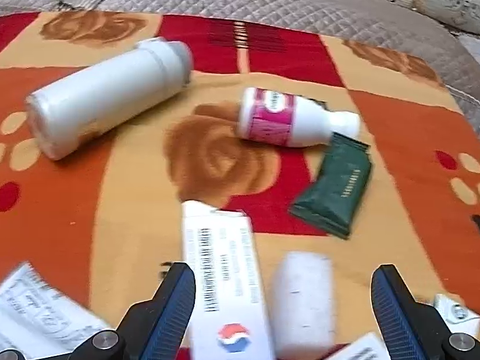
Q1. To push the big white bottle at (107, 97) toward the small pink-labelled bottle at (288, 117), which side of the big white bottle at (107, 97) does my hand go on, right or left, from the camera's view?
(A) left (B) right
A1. (A)

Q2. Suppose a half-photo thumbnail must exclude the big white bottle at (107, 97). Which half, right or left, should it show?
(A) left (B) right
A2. (B)

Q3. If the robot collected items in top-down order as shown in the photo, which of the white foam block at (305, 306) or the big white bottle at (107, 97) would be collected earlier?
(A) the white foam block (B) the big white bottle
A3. (B)

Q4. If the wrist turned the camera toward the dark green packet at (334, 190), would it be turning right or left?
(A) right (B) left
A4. (A)

